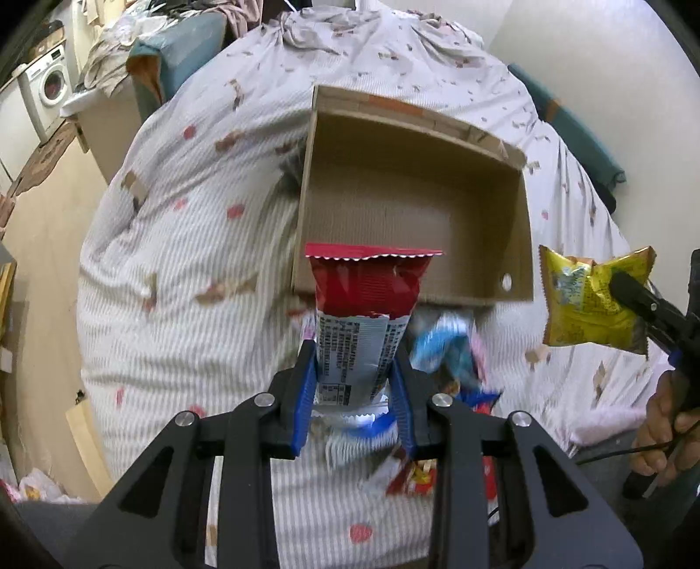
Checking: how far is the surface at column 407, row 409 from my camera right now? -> About 7.7 cm
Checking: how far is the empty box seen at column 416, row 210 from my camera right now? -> About 35.8 cm
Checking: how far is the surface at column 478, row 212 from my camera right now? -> About 38.2 cm
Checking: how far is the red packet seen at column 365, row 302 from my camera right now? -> About 9.0 cm
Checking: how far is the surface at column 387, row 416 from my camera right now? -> About 21.1 cm
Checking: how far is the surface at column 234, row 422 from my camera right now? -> About 6.5 cm
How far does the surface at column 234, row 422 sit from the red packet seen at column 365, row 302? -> About 5.7 cm
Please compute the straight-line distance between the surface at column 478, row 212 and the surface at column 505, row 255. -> About 9.0 cm
